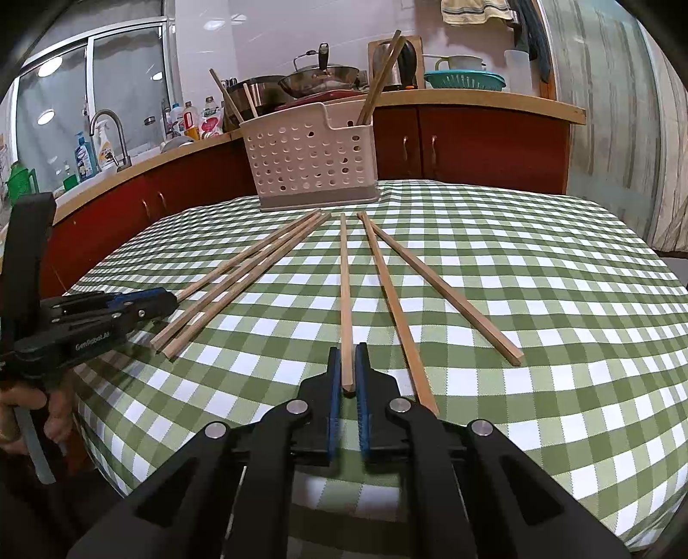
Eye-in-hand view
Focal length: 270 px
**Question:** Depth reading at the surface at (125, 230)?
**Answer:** around 581 mm

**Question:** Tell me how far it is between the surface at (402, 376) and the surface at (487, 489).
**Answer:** around 76 mm

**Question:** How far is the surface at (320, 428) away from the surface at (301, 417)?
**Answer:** around 7 mm

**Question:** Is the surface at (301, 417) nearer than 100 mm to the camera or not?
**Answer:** yes

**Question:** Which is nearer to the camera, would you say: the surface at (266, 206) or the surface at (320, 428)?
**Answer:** the surface at (320, 428)

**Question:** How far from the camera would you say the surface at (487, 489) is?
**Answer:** around 41 mm

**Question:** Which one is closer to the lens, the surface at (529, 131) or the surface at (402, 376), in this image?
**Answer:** the surface at (402, 376)

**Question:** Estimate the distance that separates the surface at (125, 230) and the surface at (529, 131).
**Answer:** around 1106 mm

